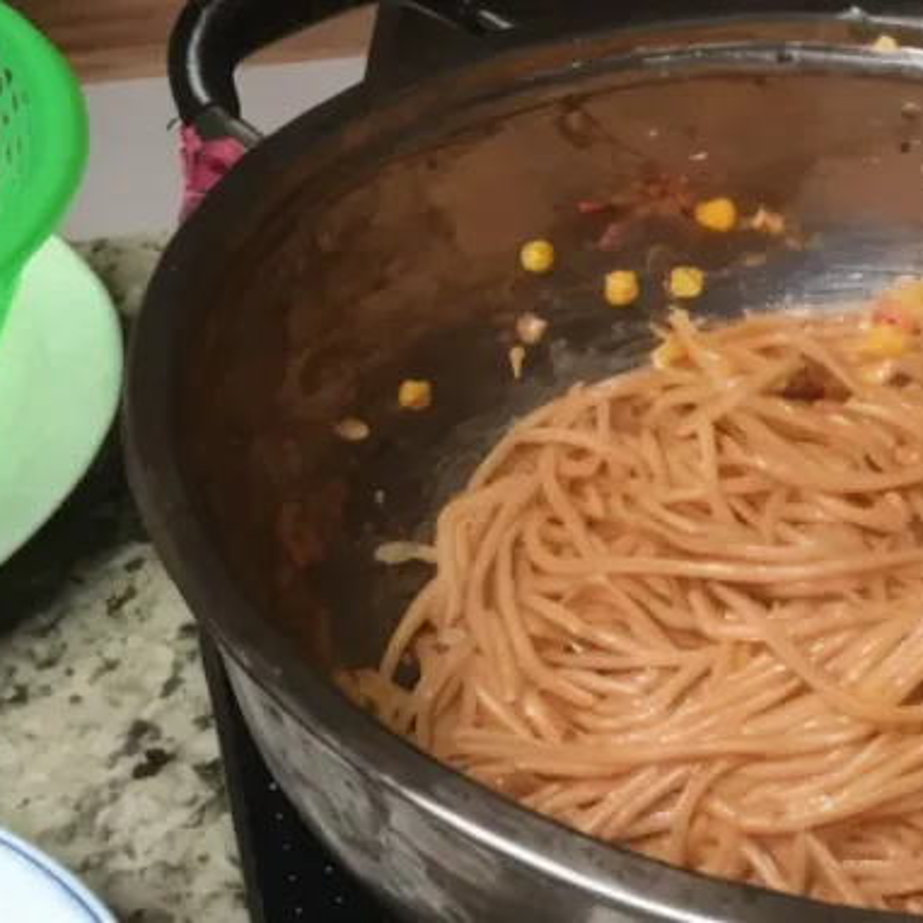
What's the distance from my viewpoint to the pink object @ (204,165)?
725 mm.
